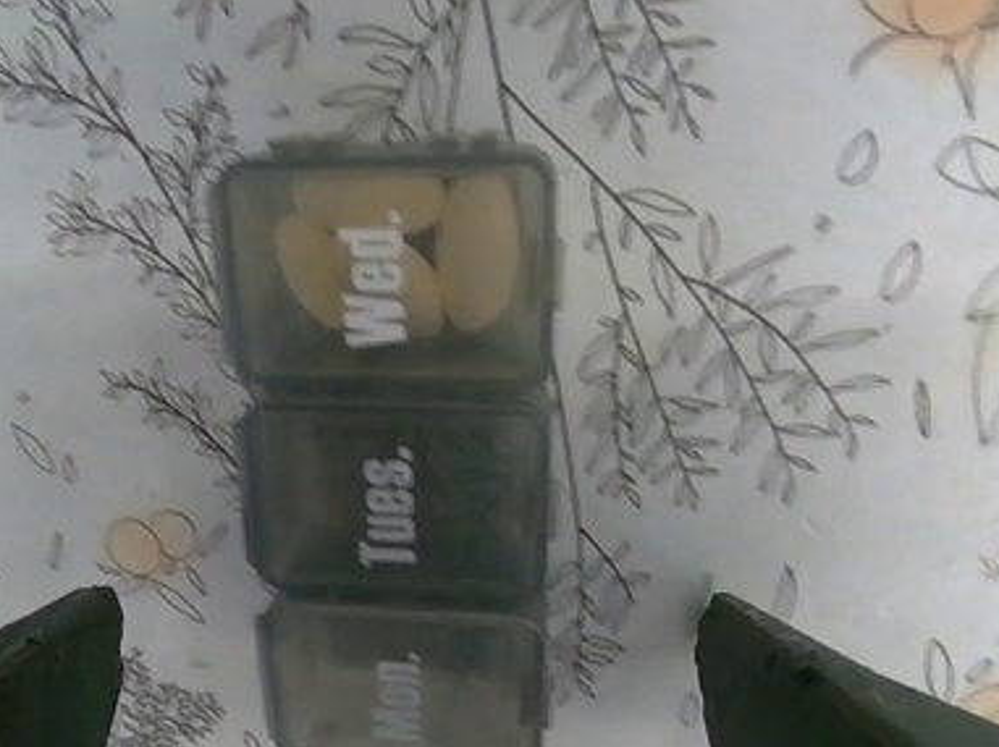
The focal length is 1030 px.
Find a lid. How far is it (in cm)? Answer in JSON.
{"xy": [373, 688], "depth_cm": 14.0}
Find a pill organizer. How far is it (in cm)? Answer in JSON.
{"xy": [386, 268], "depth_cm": 11.5}
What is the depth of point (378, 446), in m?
0.125
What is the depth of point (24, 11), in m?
0.133
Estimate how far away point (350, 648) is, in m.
0.138
